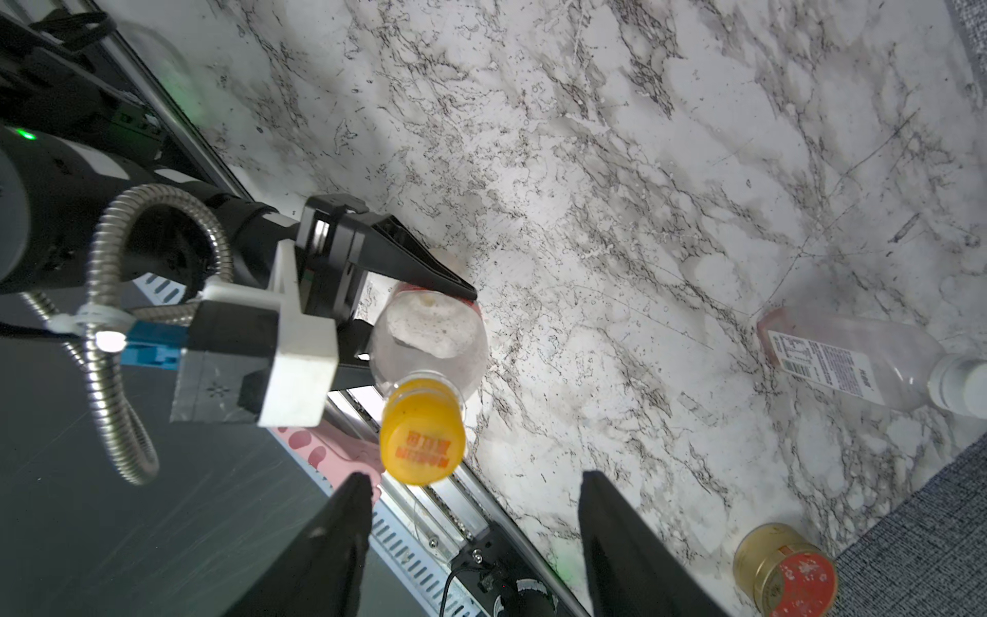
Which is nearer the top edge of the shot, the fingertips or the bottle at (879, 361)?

the bottle at (879, 361)

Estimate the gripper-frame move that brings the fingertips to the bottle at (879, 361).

right: 32.3 cm, down: 8.0 cm, forward: 17.1 cm

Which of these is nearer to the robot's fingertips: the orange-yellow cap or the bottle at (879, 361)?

the orange-yellow cap

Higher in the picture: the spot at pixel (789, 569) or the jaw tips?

the jaw tips

